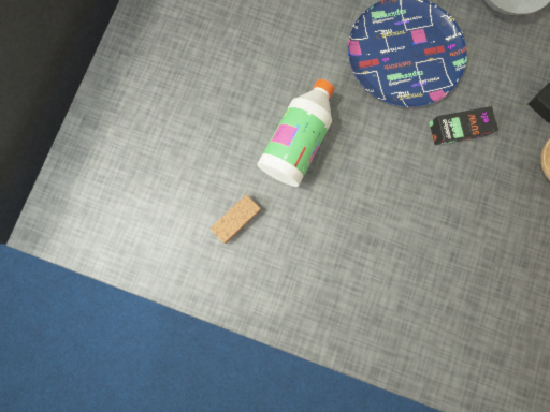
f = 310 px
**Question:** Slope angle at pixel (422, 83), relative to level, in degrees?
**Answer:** 0

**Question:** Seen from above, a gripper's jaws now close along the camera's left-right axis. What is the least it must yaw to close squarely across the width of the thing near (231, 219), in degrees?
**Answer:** 45

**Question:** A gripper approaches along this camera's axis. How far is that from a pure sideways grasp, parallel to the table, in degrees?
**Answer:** 83

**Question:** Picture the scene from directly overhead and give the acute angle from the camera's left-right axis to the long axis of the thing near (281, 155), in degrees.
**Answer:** 62

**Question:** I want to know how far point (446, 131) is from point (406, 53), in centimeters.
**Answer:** 15.0

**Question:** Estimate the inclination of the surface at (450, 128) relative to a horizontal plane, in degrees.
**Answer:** 0

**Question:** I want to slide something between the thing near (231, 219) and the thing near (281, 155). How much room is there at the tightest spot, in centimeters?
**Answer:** 4.4

